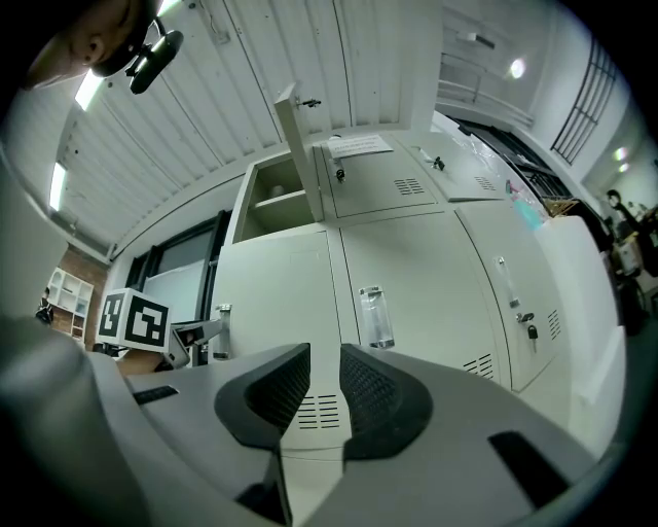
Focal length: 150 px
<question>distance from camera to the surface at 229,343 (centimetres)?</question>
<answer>Looks like 27.6 centimetres.</answer>
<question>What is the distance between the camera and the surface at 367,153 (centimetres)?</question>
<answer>The camera is 43.8 centimetres from the surface at 367,153.</answer>
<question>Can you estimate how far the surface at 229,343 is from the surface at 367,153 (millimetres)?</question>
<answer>approx 655 millimetres</answer>
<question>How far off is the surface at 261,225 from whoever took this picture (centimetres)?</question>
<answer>The camera is 55.2 centimetres from the surface at 261,225.</answer>
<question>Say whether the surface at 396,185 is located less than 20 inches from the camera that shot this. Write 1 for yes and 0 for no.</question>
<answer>1</answer>
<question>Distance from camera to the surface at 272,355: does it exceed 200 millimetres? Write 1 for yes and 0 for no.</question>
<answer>0</answer>
